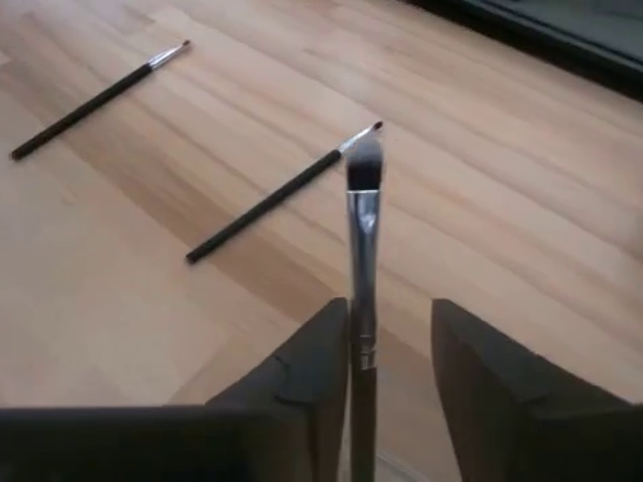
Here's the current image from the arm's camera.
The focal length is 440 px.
more distant: the spot at (280, 117) or the spot at (515, 461):
spot at (280, 117)
the spot at (614, 107) vs the spot at (330, 324) closest:
spot at (330, 324)
camera range to the spot at (119, 143) (metres):
0.27
proximity winner the spot at (587, 390) vs the spot at (599, 356):
spot at (587, 390)
